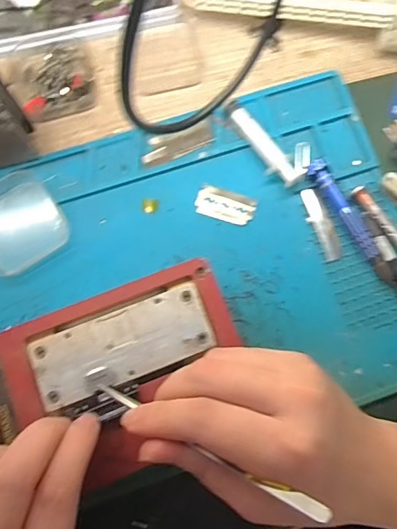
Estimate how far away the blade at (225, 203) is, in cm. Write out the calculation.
Edge pixels: (196, 197), (254, 214)
Real size ≈ 4.6 cm
Apparent size = √((254 − 196)² + (214 − 197)²) = 60 px
Focal length ≈ 450 px
Depth = focal length × real size / apparent size = 450 × 4.6 / 60 = 34.5 cm
